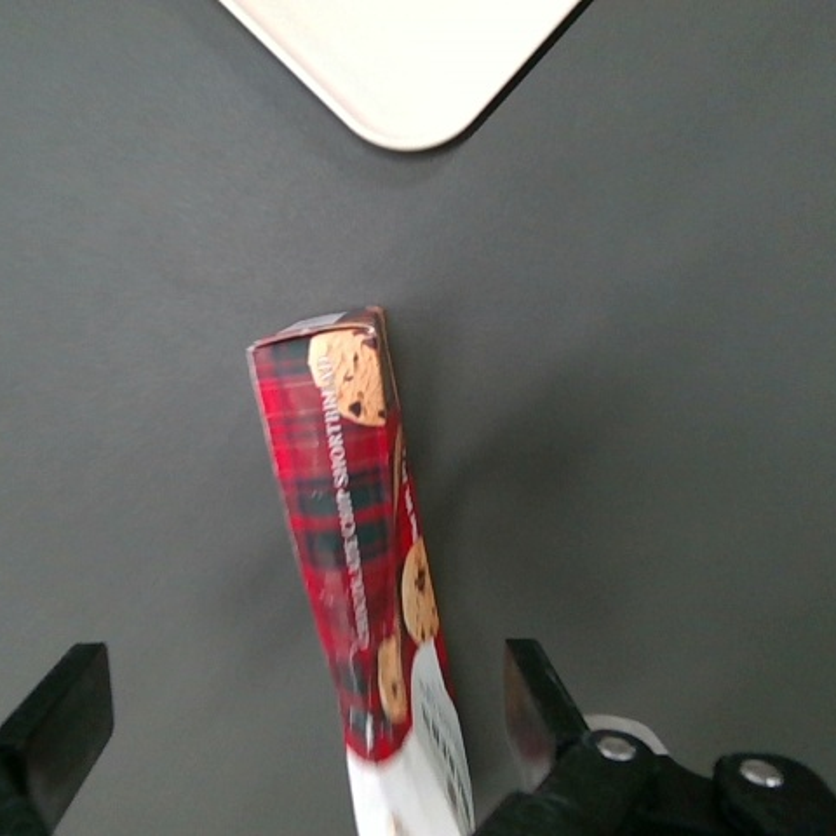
Side of the gripper the upright dark-red tartan cookie box at (347, 556) is on (as seen in the image): right
Looking at the image, the cream-white rectangular tray at (410, 61) is positioned relative to the upright dark-red tartan cookie box at (347, 556) in this vertical direction: up.
Horizontal direction the cream-white rectangular tray at (410, 61) must be moved in the image to align with the gripper: left.
